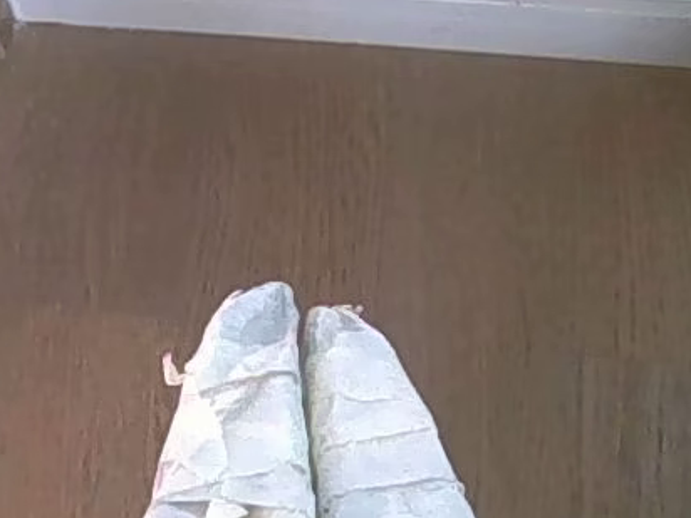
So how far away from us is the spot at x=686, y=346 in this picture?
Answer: 77.8 centimetres
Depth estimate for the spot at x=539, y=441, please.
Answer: 74.4 centimetres
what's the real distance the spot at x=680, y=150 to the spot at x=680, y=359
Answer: 15.6 centimetres
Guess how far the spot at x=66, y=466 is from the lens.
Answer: 70.5 centimetres
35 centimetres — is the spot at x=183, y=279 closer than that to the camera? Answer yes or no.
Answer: No
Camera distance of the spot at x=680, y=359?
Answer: 77.5 centimetres
